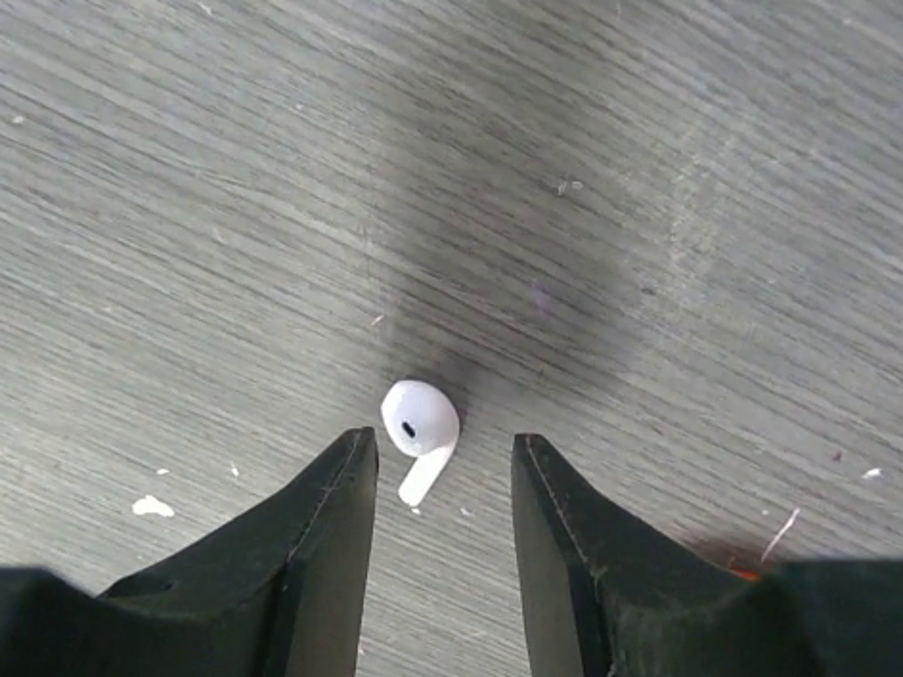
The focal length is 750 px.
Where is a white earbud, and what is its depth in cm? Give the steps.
Position in the image: (418, 414)
Endpoints: (398, 447), (458, 434)
Apparent span = sqrt((458 - 398)^2 + (447 - 434)^2) = 61 px
Real span: about 1.4 cm
Depth = focal length * real span / apparent span = 750 * 1.4 / 61 = 17.2 cm
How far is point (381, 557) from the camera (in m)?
0.190
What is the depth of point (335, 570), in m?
0.099
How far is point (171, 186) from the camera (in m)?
0.149
